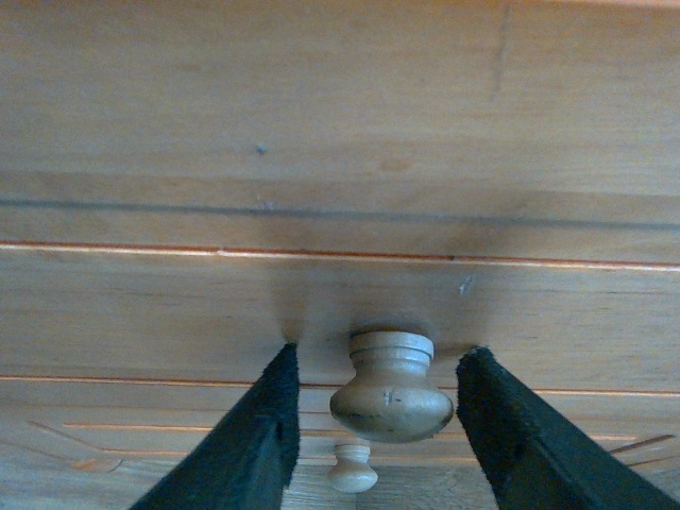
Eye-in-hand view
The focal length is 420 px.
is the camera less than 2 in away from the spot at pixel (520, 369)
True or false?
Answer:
false
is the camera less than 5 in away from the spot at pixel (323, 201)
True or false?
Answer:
true
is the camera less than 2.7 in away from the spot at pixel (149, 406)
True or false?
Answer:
false
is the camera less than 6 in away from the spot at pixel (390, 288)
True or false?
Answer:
true
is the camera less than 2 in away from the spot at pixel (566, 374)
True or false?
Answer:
false
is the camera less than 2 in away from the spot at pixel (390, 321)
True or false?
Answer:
false
